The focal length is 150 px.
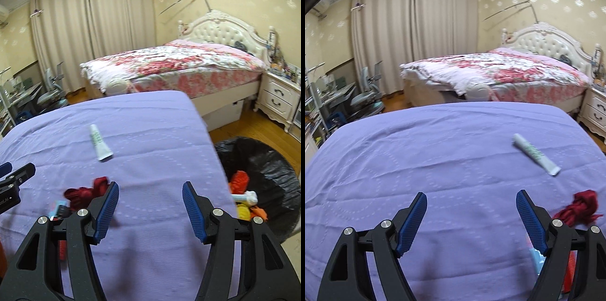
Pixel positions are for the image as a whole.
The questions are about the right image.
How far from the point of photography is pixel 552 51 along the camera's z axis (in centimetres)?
143.3

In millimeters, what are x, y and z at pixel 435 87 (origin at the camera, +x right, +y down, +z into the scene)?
(-117, -351, 761)

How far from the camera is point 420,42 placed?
2.061 m

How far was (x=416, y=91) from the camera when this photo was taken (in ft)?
4.648

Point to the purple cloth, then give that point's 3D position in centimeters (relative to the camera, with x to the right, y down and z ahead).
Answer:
(422, 159), at (-5.3, 1.3, 22.7)

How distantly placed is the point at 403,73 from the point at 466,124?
1829mm

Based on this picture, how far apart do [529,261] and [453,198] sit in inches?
4.52

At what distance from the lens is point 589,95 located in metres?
1.050

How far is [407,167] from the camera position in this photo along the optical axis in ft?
0.705

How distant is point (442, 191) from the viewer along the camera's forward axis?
0.179 m

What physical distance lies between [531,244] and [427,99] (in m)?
1.157

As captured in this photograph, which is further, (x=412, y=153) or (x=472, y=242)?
(x=412, y=153)

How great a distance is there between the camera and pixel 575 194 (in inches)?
5.14

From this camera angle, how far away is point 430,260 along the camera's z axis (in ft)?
0.376

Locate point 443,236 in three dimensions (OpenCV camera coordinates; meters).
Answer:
(-0.015, 0.090, 0.135)

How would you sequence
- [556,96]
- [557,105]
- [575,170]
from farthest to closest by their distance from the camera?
[557,105], [556,96], [575,170]

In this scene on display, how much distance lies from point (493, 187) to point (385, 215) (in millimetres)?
144

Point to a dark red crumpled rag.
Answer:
(579, 208)

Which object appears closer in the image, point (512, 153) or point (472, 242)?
point (472, 242)

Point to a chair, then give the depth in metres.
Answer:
(367,92), 1.786 metres
